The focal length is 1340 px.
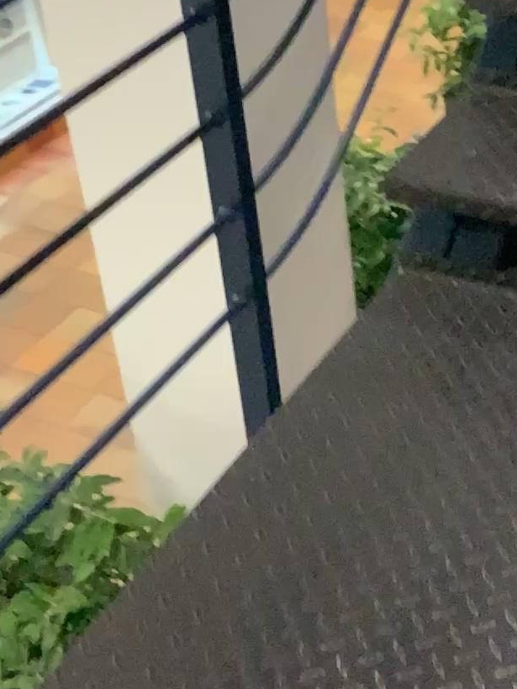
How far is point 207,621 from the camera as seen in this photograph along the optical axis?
1.52 meters

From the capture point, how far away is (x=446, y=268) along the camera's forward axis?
6.36ft

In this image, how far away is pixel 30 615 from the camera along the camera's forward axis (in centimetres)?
339

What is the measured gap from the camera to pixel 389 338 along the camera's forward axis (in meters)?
1.90

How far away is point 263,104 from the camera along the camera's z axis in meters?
3.24

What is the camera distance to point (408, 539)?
1572mm

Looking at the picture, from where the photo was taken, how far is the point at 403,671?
1.42 meters

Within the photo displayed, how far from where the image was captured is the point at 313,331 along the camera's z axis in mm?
3772

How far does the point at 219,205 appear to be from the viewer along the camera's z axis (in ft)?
5.40
